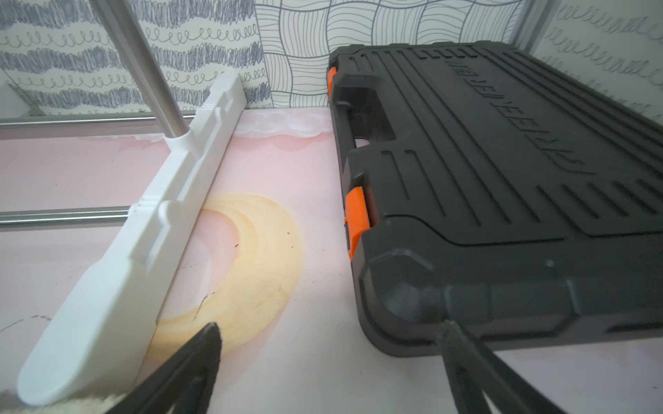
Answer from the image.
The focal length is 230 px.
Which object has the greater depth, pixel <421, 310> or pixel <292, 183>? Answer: Pixel <292, 183>
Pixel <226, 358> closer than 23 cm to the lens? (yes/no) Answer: Yes
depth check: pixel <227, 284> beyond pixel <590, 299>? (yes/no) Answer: Yes
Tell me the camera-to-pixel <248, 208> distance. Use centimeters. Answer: 24.2 cm
